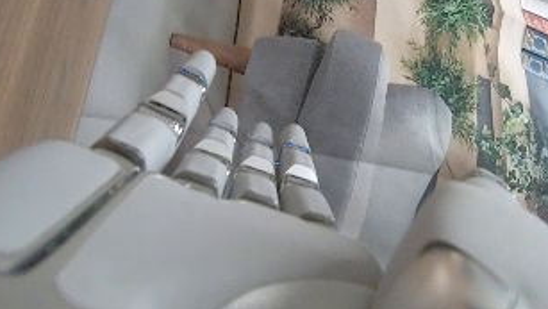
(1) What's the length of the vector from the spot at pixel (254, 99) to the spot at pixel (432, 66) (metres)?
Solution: About 0.244 metres.
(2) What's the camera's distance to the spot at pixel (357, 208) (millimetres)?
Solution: About 541 millimetres.
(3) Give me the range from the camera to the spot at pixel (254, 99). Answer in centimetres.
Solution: About 53.8 centimetres.
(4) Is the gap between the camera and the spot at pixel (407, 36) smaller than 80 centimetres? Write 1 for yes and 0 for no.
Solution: 1
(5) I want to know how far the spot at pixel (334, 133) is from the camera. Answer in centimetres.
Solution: About 52.9 centimetres.
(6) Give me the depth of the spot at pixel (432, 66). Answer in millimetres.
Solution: About 502 millimetres.
